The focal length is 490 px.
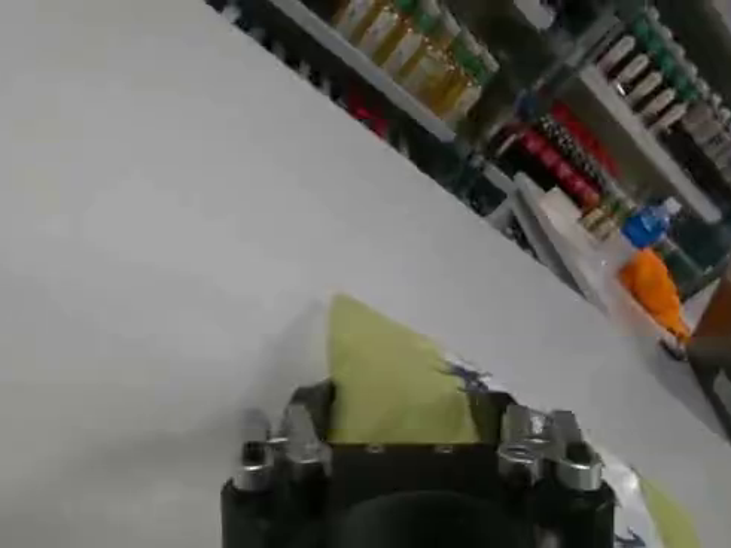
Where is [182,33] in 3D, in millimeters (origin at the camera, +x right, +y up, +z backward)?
(-141, 186, -381)

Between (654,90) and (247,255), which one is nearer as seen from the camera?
(247,255)

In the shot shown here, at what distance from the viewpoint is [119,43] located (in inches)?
12.37

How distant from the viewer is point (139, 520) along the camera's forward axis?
14.6 centimetres

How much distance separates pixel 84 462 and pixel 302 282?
0.15 meters

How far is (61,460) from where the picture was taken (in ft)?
0.47

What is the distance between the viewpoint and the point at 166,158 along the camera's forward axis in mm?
269

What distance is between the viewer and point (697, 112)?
143.9 cm

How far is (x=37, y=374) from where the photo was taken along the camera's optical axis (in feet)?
0.51

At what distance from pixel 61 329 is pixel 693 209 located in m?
1.94

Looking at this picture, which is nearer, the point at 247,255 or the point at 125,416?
the point at 125,416

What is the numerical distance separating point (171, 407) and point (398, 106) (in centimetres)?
129.5

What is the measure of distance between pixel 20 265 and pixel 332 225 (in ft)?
0.64

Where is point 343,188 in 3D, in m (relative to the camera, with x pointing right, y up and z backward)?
(-0.017, 0.067, -0.388)

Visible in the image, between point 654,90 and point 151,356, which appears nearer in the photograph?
point 151,356

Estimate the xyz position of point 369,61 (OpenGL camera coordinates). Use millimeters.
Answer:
(11, 510, -1186)

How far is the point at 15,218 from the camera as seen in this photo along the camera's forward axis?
0.18 meters

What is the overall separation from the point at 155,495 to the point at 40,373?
5.4cm

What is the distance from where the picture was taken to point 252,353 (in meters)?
0.22

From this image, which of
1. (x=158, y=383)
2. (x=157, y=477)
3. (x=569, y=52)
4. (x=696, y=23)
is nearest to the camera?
(x=157, y=477)

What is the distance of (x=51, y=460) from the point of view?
14.2 cm

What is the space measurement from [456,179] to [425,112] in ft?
0.66

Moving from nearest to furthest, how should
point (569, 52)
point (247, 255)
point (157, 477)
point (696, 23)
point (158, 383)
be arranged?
point (157, 477) → point (158, 383) → point (247, 255) → point (569, 52) → point (696, 23)
